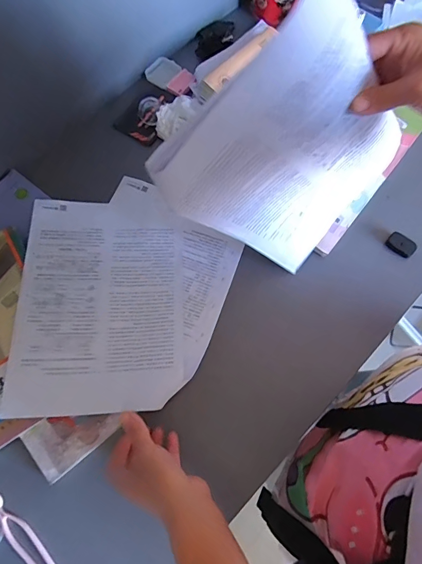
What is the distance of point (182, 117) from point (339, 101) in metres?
0.335

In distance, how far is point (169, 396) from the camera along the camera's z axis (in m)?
0.445

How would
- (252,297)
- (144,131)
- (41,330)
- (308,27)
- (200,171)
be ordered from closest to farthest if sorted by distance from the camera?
(308,27)
(200,171)
(41,330)
(252,297)
(144,131)

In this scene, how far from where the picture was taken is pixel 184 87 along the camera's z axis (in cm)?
64.3

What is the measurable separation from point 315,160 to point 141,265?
268 mm

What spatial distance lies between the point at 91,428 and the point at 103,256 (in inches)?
8.82

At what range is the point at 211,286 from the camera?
52.7cm

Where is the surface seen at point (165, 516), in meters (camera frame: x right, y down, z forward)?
(-0.039, 0.201, 0.325)

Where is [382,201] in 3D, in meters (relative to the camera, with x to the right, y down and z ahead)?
(0.263, -0.123, 0.579)

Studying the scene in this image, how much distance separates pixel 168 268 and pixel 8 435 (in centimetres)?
28.3

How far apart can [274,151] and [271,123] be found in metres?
0.036

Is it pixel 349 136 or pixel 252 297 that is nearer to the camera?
pixel 349 136

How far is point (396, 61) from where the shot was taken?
334 mm

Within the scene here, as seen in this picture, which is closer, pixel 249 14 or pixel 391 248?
pixel 391 248

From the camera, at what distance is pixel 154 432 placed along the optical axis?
44.9cm

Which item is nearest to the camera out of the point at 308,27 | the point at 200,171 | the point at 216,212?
the point at 308,27

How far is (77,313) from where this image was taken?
0.489 m

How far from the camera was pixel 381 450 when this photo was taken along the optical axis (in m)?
0.355

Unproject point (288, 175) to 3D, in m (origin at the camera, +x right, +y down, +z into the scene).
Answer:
(0.082, -0.112, 0.397)

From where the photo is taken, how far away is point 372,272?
1.770 feet

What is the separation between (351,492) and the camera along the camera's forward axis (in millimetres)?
366

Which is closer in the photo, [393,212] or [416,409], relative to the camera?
[416,409]

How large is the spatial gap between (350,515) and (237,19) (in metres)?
0.790
